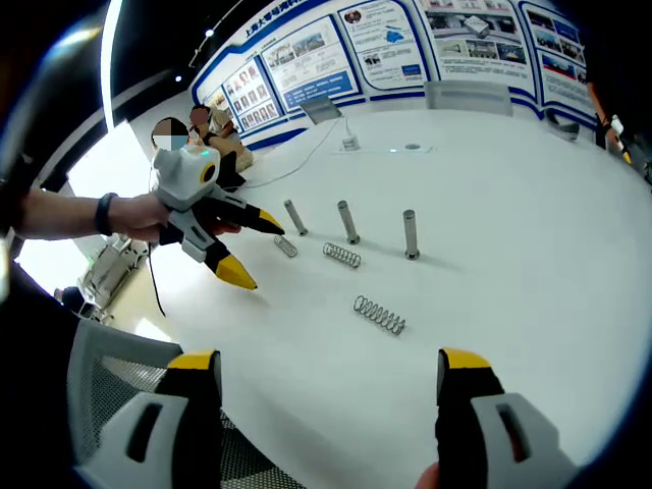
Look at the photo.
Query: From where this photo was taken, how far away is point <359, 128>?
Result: The camera is 0.720 m from point <359, 128>.
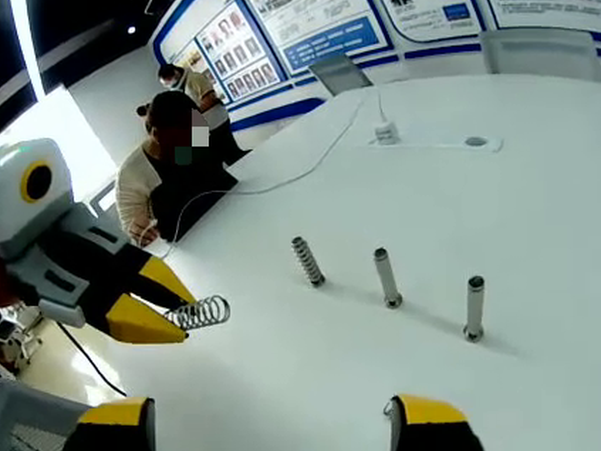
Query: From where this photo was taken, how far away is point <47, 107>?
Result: The camera is 2.814 m from point <47, 107>.
